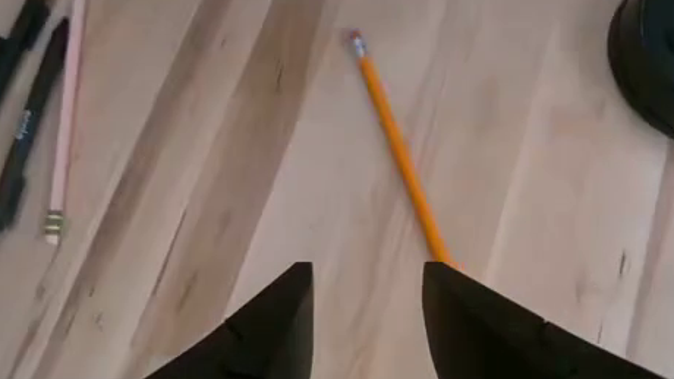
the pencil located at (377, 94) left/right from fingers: Right: 0.02 metres.
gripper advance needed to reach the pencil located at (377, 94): 0.21 metres.
